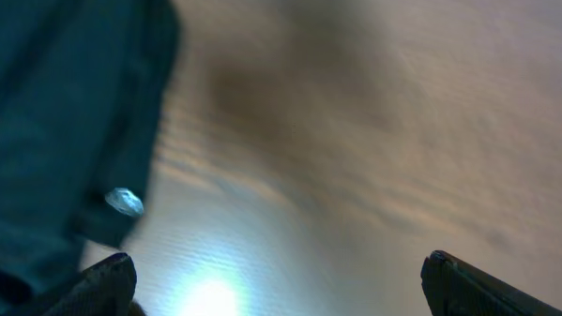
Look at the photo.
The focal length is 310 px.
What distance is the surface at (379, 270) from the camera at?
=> Around 23.8 centimetres.
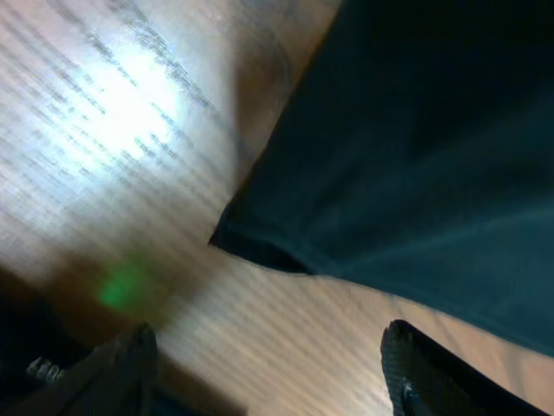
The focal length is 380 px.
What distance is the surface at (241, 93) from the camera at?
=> Around 13.1 centimetres.
